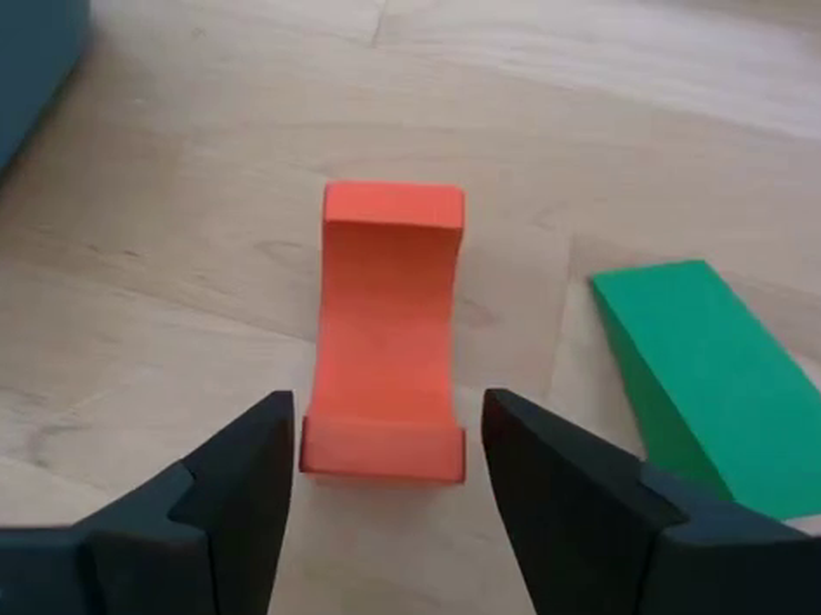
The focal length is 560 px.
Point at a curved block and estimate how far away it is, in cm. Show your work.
Position in the image: (386, 330)
Opposite edges: (381, 478), (398, 184)
Size in pixels = √((398 − 381)² + (478 − 184)²) = 294 px
Real size ≈ 5.9 cm
Distance = focal length × real size / size in pixels = 560 × 5.9 / 294 = 11.2 cm
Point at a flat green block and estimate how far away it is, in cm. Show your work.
Position in the image: (722, 376)
Opposite edges: (603, 273), (814, 513)
Size in pixels = √((814 − 603)² + (513 − 273)²) = 320 px
Real size ≈ 6.2 cm
Distance = focal length × real size / size in pixels = 560 × 6.2 / 320 = 10.8 cm
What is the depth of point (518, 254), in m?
0.141
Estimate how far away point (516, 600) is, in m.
0.114
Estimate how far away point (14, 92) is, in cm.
13.9
